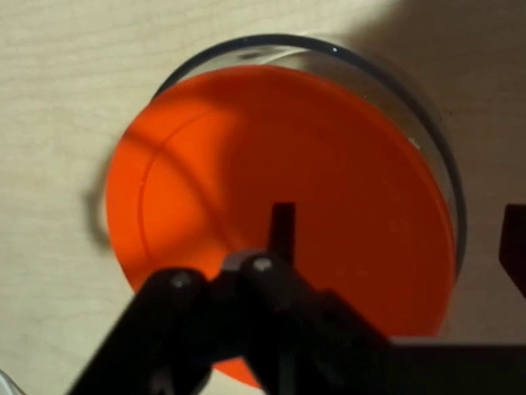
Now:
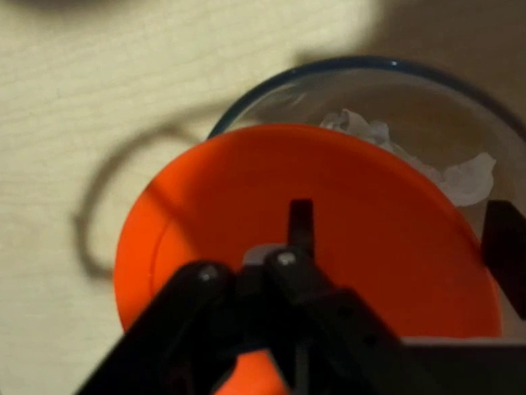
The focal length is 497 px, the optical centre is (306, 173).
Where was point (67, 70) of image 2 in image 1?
[16, 20]
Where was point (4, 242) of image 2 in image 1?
out of view
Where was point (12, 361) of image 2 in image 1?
out of view
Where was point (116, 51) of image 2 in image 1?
[62, 8]
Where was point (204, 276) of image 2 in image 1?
on the gripper
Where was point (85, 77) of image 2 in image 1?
[33, 29]
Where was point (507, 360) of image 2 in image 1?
on the gripper
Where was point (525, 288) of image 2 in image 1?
on the gripper
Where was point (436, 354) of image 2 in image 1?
on the gripper
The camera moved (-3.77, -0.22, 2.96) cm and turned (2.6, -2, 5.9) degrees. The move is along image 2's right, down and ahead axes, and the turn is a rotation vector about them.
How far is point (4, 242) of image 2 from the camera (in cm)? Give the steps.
In image 1: out of view, so can't triangulate
Depth ≈ 35.9 cm
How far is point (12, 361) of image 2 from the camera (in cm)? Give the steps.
In image 1: out of view, so can't triangulate
Depth ≈ 40.7 cm
